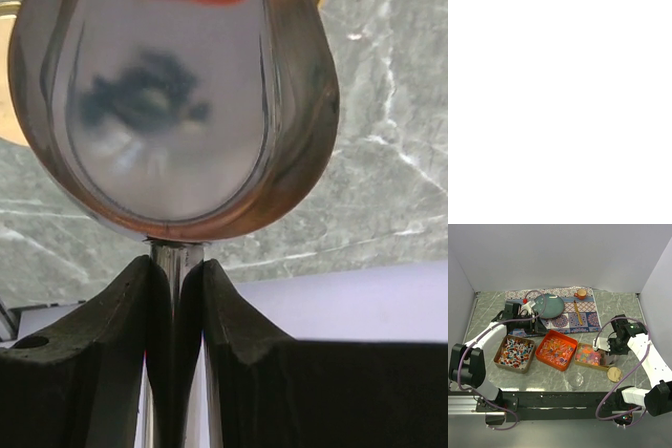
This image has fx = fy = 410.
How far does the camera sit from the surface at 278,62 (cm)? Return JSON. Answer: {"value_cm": 14.0}
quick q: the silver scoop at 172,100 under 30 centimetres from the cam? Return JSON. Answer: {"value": true}
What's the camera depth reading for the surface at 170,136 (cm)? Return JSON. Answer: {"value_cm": 14.1}
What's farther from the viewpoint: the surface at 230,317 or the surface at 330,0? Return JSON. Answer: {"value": "surface at 330,0"}
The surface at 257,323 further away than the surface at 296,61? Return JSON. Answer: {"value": false}
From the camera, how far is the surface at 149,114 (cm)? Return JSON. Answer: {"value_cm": 13.8}
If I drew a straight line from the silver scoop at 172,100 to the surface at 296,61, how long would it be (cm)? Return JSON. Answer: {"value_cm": 4.4}
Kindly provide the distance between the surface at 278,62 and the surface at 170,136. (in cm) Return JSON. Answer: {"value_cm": 4.4}
